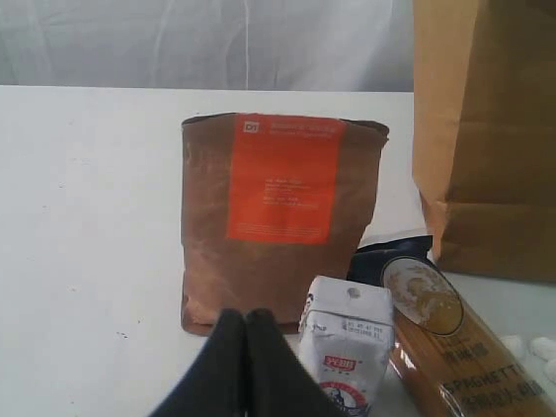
Question: Tell me how wide the pouch at (279, 218) is.
1. 0.12m
2. 0.23m
3. 0.03m
4. 0.06m
Answer: 1.

Question: which of the bag at (487, 138) and the carton at (349, 346) does the camera see from farther away
1. the carton
2. the bag
Answer: 2.

Question: How far away from the viewer does the pouch at (279, 218) sit?
1. 0.08m
2. 0.20m
3. 0.13m
4. 0.31m
Answer: 4.

